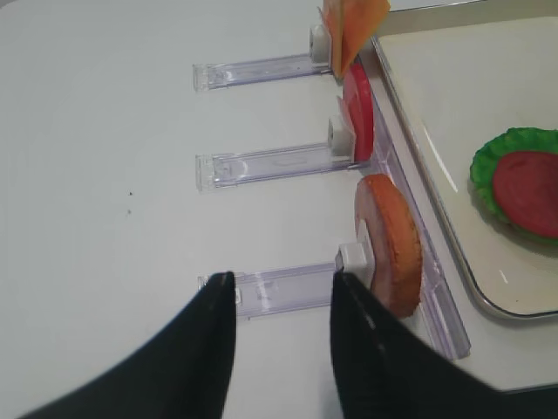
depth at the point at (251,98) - 475 millimetres
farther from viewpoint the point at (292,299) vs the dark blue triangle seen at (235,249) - no dark blue triangle in view
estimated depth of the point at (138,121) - 469 millimetres
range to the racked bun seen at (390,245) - 246 millimetres
